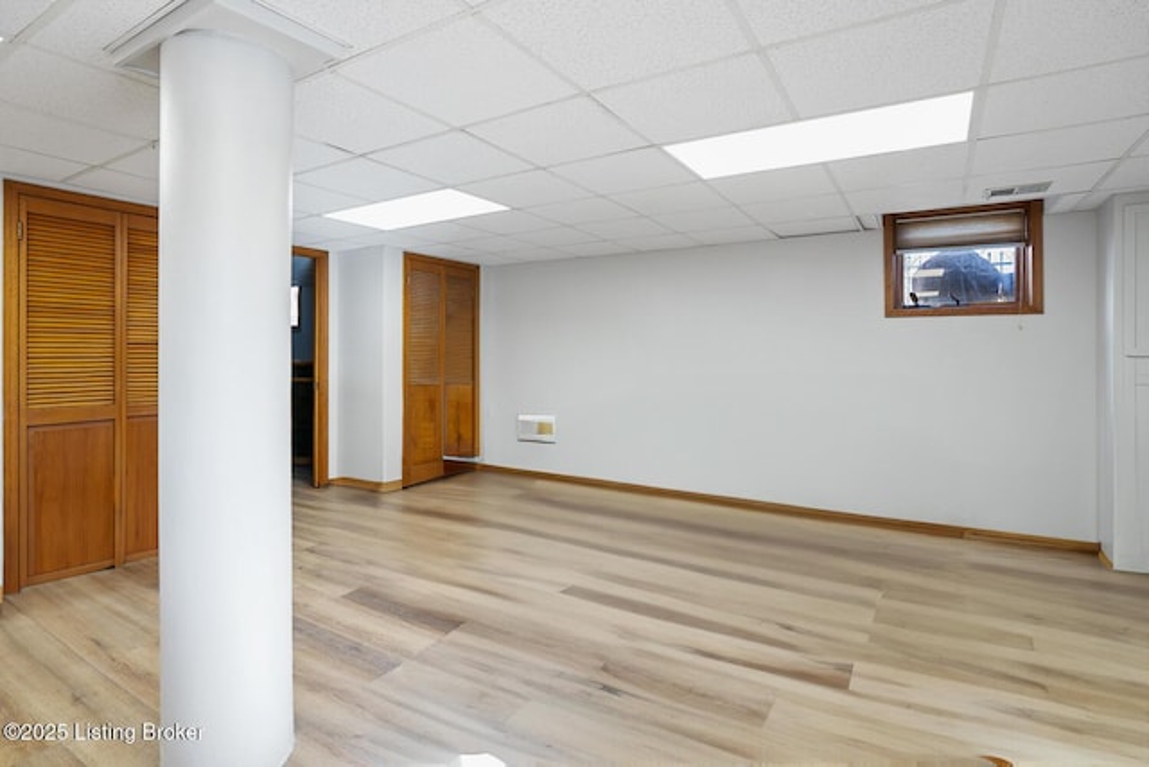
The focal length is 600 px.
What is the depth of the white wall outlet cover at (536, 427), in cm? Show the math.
Edges: (517, 428), (555, 428)
Real span ≈ 42.4 cm
Span in pixels = 555 − 517 = 38 px
Distance from the camera = focal length × real span / span in pixels = 600 × 42.4 / 38 = 669.5 cm
